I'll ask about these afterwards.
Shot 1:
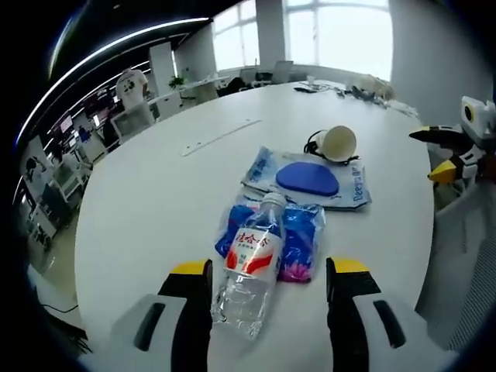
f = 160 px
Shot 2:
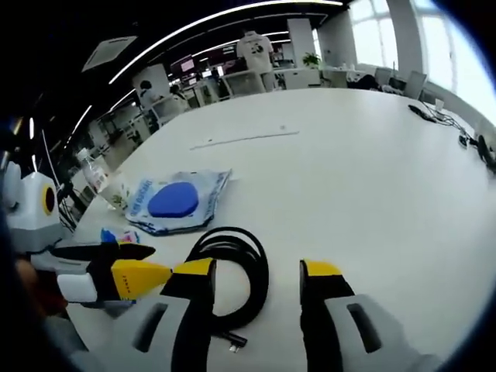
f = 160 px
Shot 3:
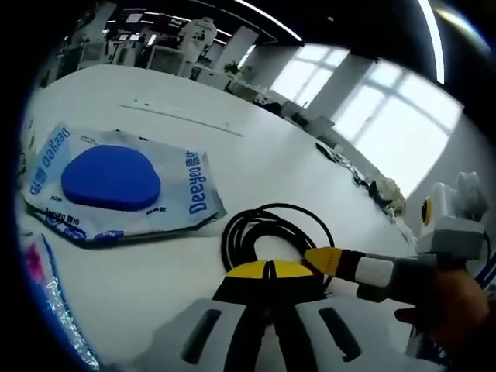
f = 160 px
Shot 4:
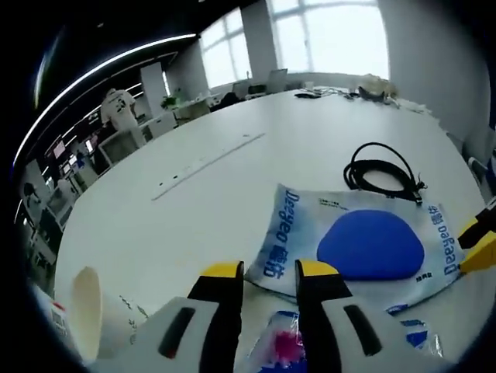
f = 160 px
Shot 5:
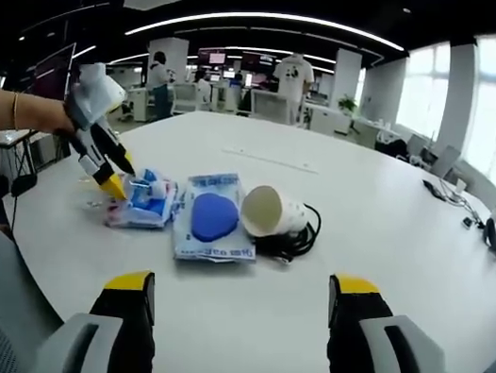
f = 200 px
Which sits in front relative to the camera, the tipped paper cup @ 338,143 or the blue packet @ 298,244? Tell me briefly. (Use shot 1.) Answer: Should be the blue packet.
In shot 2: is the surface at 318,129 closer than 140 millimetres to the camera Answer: No
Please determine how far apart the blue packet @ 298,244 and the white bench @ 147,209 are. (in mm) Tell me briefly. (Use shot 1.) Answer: Approximately 294 millimetres.
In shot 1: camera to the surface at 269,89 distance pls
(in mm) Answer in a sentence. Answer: The surface at 269,89 sits about 1004 millimetres away.
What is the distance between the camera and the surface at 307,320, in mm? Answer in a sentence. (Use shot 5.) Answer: I'd say 183 millimetres.
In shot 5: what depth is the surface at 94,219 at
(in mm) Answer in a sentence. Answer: That's 265 millimetres.
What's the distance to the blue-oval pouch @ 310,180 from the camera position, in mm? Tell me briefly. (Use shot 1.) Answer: Estimated at 276 millimetres.
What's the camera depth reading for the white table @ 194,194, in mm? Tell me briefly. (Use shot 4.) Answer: Depth: 238 millimetres.
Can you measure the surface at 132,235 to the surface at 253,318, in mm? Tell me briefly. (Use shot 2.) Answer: Somewhere around 239 millimetres.
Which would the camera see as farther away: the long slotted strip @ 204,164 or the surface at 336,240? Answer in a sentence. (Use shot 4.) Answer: The long slotted strip @ 204,164 lies farther out.
